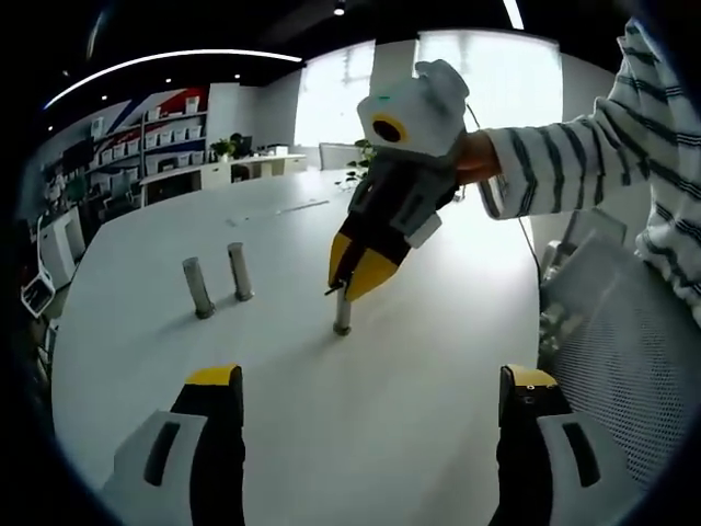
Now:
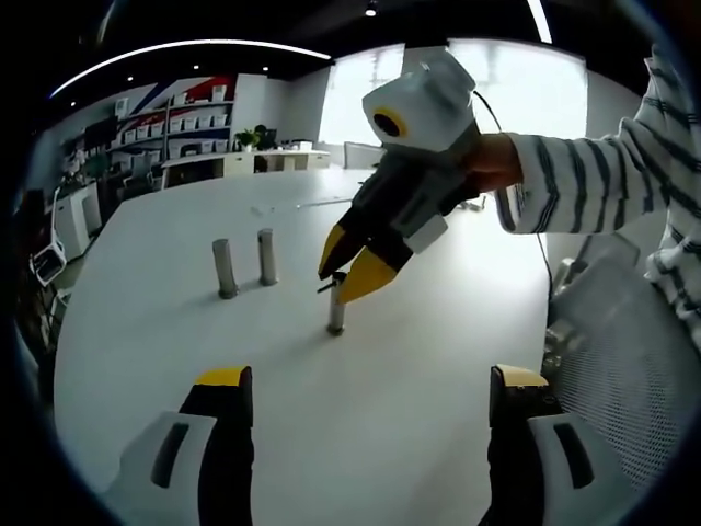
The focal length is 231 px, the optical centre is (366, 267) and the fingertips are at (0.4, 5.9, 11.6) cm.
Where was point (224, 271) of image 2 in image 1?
[196, 290]
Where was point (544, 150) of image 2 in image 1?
[519, 141]
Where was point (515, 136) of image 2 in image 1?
[491, 131]
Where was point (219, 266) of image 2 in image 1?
[192, 286]
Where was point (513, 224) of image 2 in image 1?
[497, 211]
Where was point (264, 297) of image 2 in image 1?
[242, 313]
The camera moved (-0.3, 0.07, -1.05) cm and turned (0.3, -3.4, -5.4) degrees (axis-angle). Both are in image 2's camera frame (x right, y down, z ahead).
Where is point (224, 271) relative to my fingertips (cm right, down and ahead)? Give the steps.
In image 1: (196, 290)
Lens distortion: too large to triangulate
Estimated depth ≈ 21.6 cm
Right of the camera ≈ -15.3 cm
Down from the camera ≈ 0.4 cm
Offset = (right, down, depth) - fingertips = (-15.3, 0.4, 21.6) - (0.4, 5.9, 11.6) = (-15.7, -5.5, 10.0) cm
Between the fingers? no
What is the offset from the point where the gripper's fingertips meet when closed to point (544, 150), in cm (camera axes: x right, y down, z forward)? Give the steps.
In image 1: (519, 141)
Lens distortion: too large to triangulate
Estimated depth ≈ 13.5 cm
Right of the camera ≈ 15.4 cm
Down from the camera ≈ -10.0 cm
Offset = (right, down, depth) - fingertips = (15.4, -10.0, 13.5) - (0.4, 5.9, 11.6) = (15.0, -15.9, 1.9) cm
Between the fingers? no
